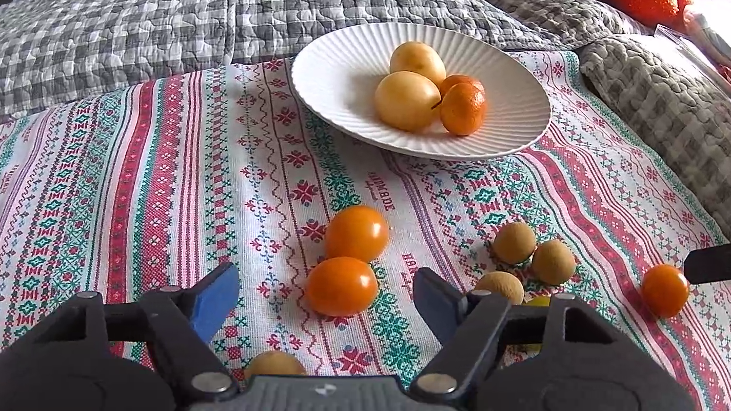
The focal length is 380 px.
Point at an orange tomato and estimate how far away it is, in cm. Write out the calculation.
Pixel: (340, 287)
Edges: (305, 286), (377, 286)
Span in the image = 377 − 305 = 72 px
True span ≈ 3.5 cm
Distance = focal length × true span / span in the image = 380 × 3.5 / 72 = 18.5 cm
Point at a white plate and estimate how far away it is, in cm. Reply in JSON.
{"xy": [337, 72], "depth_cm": 31.5}
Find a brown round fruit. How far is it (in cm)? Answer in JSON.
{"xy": [554, 261], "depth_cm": 18.6}
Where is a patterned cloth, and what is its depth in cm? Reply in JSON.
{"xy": [126, 192], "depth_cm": 23.7}
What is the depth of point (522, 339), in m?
0.082
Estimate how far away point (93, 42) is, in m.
0.327
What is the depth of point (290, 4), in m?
0.372
